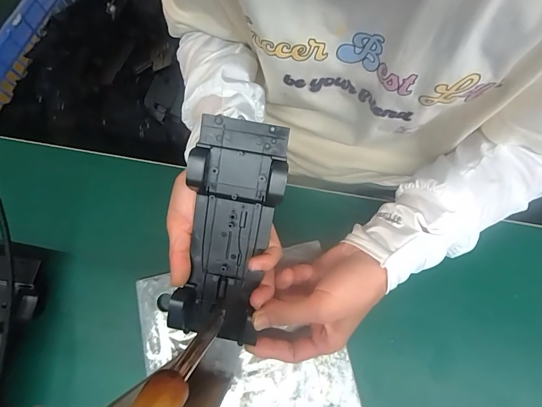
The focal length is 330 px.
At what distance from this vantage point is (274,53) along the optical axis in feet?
0.968

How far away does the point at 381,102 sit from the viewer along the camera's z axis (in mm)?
295

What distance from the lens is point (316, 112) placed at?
1.204 feet

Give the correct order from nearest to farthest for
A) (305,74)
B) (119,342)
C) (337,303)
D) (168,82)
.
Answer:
1. (337,303)
2. (305,74)
3. (119,342)
4. (168,82)

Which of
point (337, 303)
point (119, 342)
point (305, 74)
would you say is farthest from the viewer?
point (119, 342)

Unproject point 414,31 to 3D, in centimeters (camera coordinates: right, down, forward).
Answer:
(9.9, -11.9, 23.0)

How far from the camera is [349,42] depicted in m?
0.278

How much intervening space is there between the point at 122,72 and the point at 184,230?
0.756m

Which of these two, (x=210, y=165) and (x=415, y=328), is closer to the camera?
(x=210, y=165)

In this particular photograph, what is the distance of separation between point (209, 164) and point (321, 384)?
0.768 ft

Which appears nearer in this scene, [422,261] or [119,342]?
[422,261]

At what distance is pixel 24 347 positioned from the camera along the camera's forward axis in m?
0.319

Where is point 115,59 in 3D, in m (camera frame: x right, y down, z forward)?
(-0.407, -0.376, 0.870)

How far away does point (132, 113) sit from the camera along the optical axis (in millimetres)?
839

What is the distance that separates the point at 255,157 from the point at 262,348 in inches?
6.78

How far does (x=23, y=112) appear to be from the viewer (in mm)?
868

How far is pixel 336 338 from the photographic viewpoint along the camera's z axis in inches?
11.19

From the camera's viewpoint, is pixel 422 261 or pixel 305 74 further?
pixel 305 74

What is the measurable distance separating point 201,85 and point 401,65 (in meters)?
0.185

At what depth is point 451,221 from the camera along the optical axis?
28.9 cm

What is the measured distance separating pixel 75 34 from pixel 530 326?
3.740ft

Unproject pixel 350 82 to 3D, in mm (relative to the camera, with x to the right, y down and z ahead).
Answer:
(74, -113, 312)

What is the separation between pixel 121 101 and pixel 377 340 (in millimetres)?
812
